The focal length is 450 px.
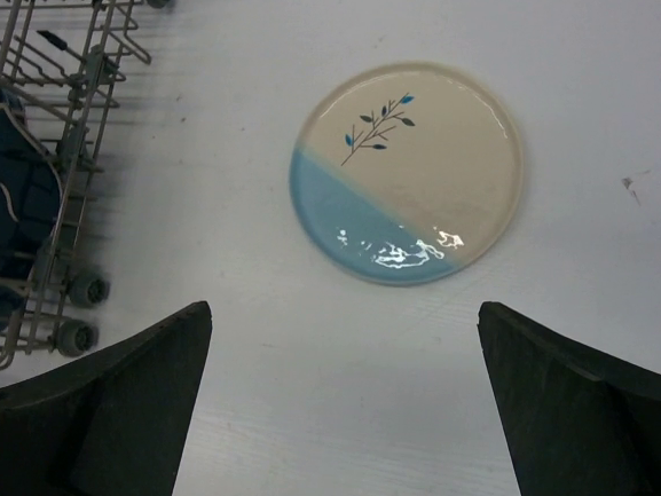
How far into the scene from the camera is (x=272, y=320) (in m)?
0.410

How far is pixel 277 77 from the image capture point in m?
0.458

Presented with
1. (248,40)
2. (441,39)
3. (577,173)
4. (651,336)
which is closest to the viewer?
(651,336)

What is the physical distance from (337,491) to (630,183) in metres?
0.351

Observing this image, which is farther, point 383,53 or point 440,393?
point 383,53

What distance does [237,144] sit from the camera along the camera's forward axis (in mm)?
453

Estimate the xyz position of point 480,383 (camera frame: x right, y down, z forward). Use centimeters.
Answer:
(12.1, 10.9, 35.9)

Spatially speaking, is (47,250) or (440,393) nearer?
(440,393)

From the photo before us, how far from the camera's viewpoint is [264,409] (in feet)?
1.300

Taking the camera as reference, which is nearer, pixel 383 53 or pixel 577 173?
pixel 577 173

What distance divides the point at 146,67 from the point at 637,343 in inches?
21.43

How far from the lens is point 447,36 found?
1.386 ft

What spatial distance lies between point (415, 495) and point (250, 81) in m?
0.412

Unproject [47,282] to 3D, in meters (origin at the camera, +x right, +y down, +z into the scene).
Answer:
(-0.240, 0.029, 0.389)

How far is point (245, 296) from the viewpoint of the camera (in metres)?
0.421

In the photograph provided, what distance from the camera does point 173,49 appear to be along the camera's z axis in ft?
1.627

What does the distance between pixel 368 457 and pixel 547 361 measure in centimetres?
30.8

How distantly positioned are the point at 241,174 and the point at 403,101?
0.171 meters

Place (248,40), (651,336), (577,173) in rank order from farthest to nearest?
1. (248,40)
2. (577,173)
3. (651,336)

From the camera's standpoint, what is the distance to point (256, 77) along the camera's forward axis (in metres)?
0.464

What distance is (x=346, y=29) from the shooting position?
1.475 ft

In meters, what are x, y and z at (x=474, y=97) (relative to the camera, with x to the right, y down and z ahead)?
(0.130, -0.135, 0.397)

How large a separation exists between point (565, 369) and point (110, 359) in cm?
9.6
